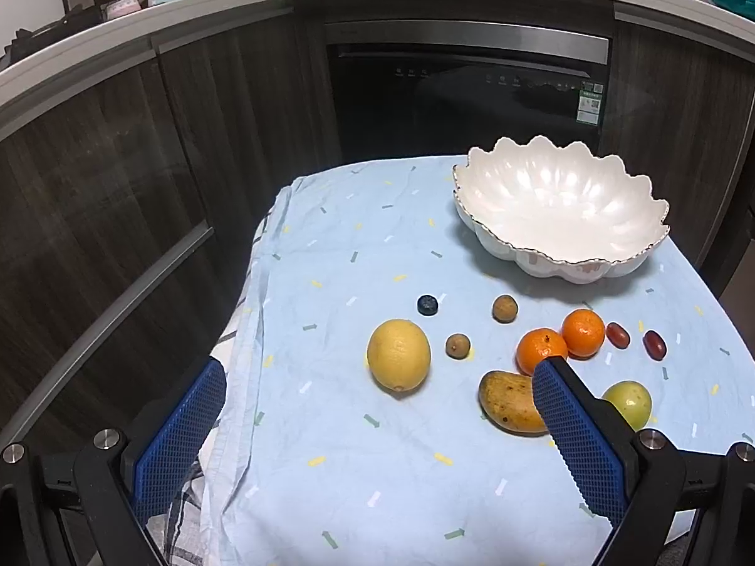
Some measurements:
Input: If a detector's box slid from the green apple onto the mango by mistake, did it slide right or left?
Output: left
Input: Which way does the green apple slide in the picture if it's pulled toward the blueberry, right or left?
Output: left
